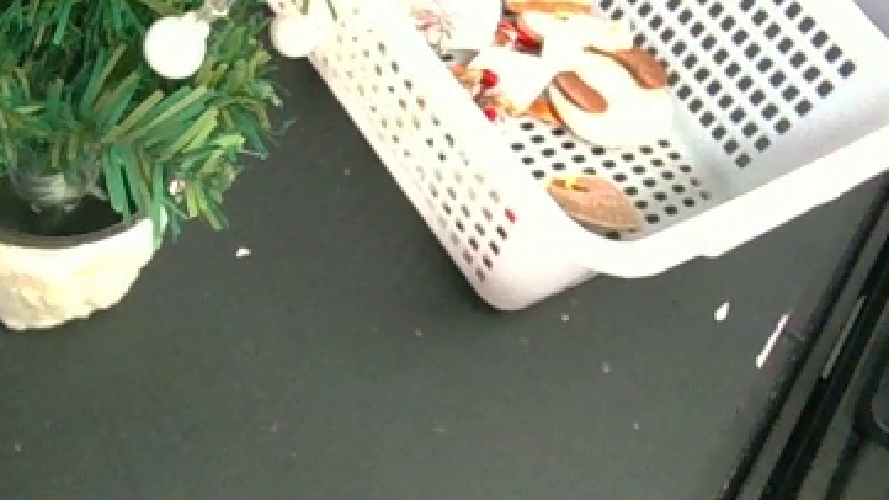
Should a person facing the camera turn left to look at the white ball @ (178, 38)?
No

Would lifting the white ball straight up in the picture leave it on the left side of the image?
Yes

